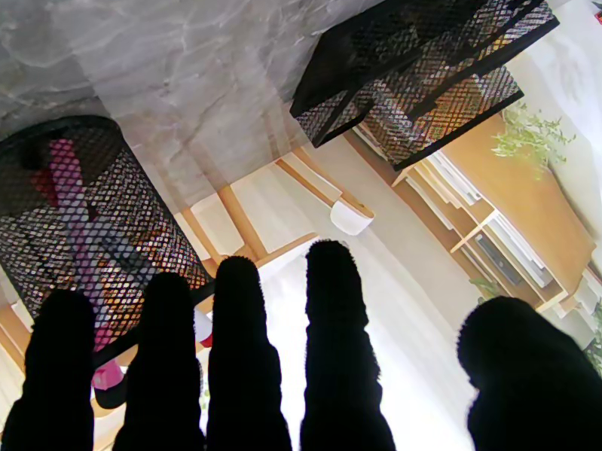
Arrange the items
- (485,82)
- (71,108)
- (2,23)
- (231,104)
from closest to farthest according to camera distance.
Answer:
(2,23) → (71,108) → (231,104) → (485,82)

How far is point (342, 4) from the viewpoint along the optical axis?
23.8 centimetres

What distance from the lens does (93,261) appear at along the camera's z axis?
0.170 metres

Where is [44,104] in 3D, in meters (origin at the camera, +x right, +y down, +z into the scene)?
(-0.099, -0.047, 0.150)

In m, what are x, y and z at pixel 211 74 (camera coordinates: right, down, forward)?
(-0.048, -0.080, 0.216)

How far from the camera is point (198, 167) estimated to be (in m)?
0.357

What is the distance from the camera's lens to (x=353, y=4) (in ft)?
0.810

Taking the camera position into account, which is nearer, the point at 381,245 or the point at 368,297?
the point at 368,297

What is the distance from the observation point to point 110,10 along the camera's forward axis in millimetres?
130

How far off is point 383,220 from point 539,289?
0.217 metres

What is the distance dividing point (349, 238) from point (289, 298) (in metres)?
0.112

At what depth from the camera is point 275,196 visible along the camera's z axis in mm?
515

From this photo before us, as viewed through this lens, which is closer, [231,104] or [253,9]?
[253,9]

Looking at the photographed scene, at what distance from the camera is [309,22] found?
231mm

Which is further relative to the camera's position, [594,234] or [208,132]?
[594,234]

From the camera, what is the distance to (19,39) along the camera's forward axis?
117mm

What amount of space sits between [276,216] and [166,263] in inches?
12.77

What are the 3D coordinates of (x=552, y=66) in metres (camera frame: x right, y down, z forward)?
(0.422, -0.268, 0.751)

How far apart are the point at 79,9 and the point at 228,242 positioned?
1.188 ft

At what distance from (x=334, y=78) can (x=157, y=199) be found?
6.64 inches

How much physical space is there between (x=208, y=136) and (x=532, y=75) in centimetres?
65.2

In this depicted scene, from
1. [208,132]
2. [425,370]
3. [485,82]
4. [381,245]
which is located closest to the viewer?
[208,132]

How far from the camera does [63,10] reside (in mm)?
118
